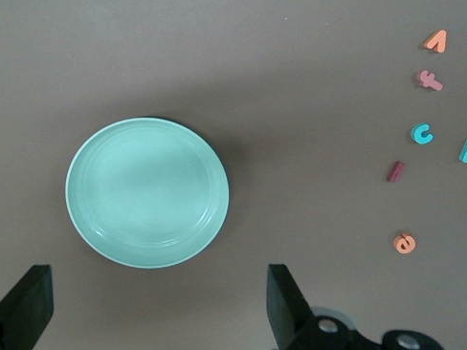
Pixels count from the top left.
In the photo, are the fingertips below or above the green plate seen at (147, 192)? below
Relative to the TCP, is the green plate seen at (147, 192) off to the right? no
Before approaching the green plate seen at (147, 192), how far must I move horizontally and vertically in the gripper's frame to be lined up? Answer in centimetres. 3.6 cm to the left; 4.0 cm down
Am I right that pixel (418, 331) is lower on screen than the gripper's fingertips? yes
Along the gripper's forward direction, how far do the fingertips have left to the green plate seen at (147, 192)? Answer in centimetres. ~30.3 cm
